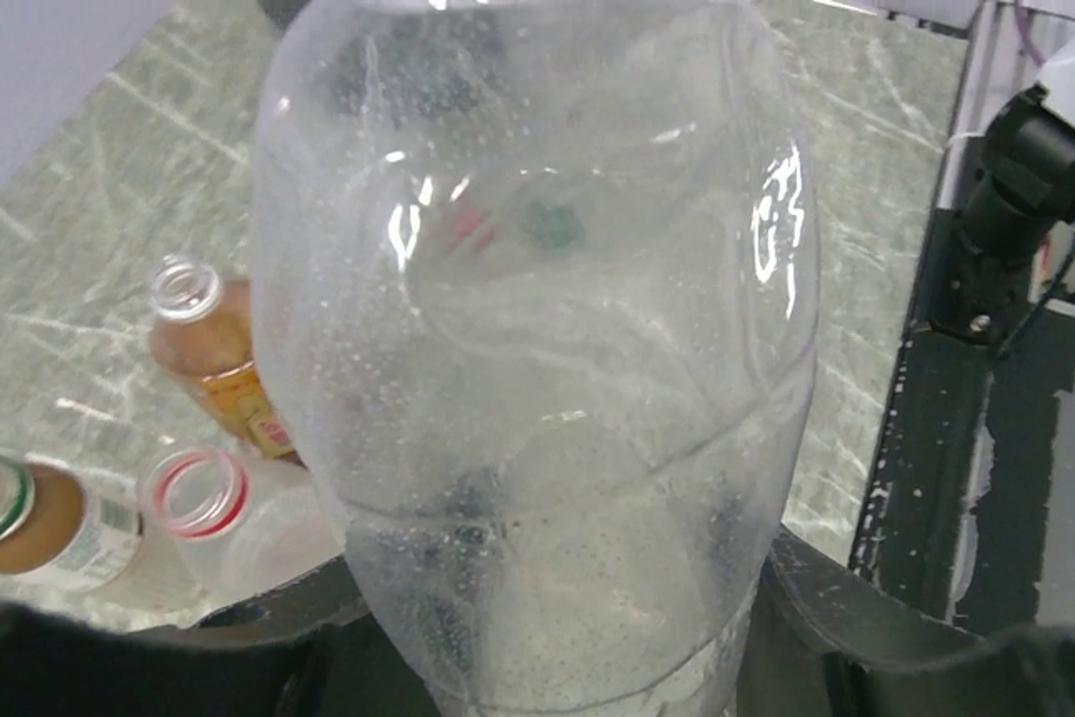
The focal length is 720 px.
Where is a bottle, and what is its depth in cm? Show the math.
Position in the image: (29, 526)
Edge pixels: (53, 585), (78, 480)
Size in the image = √((78 - 53)² + (585 - 480)²) = 108 px
Real size ≈ 5.1 cm
Distance from the camera = focal length · real size / size in the image = 720 · 5.1 / 108 = 34.0 cm
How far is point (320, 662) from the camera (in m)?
0.064
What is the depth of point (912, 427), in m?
0.504
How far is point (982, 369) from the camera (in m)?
0.522
